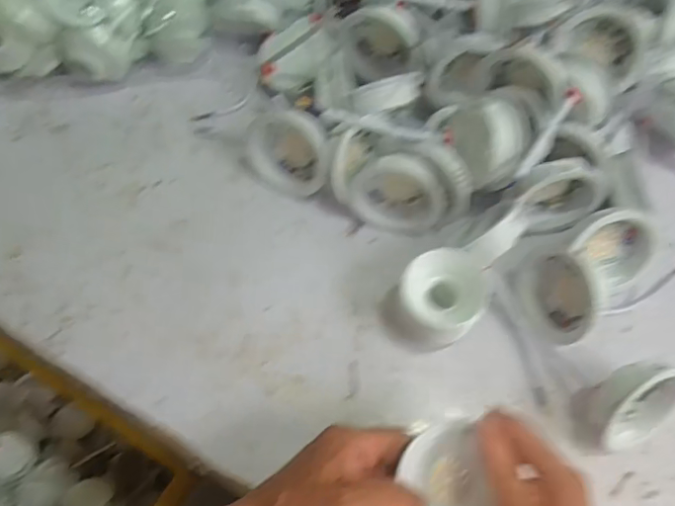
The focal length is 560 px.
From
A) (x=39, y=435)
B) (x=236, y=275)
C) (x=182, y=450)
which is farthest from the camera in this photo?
(x=39, y=435)

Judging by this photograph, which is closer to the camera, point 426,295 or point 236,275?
point 426,295

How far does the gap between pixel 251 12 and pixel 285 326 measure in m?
0.275

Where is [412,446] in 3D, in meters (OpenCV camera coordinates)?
(0.043, 0.111, 0.319)

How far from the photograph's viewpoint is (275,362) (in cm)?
41.3

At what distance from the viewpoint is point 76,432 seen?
3.068 ft

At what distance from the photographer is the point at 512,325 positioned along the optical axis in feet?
1.376

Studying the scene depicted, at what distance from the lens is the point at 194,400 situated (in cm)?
39.7

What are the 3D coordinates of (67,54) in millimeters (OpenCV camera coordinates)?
(-229, -168, 480)

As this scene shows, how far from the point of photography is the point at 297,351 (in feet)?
1.368

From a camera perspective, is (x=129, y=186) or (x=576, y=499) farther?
(x=129, y=186)

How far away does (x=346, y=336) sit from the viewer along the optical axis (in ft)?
1.381

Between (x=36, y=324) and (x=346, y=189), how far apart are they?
255mm

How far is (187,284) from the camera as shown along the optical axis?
1.426 feet

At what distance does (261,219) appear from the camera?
454mm

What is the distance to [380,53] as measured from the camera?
499 mm

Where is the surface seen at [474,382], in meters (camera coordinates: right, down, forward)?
(0.101, 0.095, 0.410)

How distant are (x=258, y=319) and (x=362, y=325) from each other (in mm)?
79

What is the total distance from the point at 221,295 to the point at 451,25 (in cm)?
29.5

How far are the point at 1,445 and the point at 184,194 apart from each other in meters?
0.640

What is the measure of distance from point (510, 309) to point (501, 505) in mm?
172

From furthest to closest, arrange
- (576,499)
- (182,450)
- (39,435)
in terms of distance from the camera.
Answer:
1. (39,435)
2. (182,450)
3. (576,499)

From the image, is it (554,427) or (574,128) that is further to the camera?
(574,128)
